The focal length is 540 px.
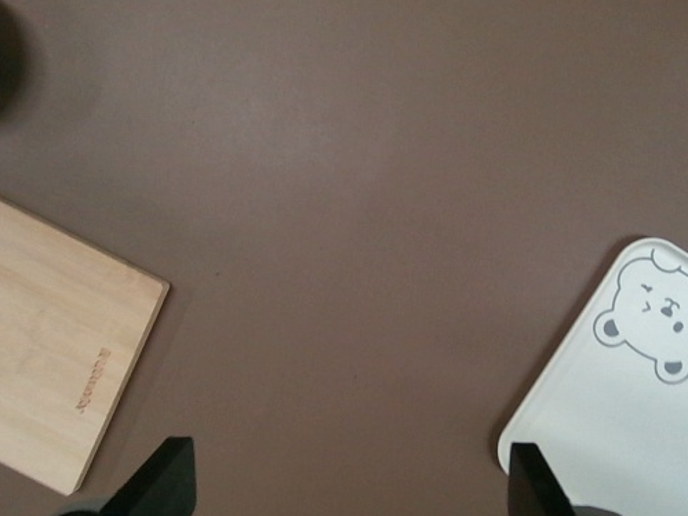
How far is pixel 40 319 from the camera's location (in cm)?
54.2

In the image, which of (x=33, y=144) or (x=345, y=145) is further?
(x=33, y=144)

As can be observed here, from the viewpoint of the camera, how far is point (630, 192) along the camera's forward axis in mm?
483

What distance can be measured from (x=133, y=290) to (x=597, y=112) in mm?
471

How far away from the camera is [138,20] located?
1.734 feet

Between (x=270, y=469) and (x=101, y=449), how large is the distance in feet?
0.57

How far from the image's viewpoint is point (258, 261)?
0.53 m

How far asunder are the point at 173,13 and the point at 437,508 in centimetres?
54.5

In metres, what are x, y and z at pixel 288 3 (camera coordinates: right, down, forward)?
(-0.051, -0.239, 0.511)

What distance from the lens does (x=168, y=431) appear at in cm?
54.7

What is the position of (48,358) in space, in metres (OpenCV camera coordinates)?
(-0.289, 0.099, 0.543)

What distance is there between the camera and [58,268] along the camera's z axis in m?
0.54

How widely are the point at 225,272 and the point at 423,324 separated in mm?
200

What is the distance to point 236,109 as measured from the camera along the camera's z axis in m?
0.52

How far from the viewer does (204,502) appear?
547mm

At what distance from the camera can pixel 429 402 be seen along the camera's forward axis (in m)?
0.52

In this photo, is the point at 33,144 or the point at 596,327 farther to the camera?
the point at 33,144

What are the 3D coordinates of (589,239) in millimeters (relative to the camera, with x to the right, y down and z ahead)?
(233, -18, 490)

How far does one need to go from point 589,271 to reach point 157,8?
0.48 metres

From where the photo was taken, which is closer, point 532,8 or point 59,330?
point 532,8

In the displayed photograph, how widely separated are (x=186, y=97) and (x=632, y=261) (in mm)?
452
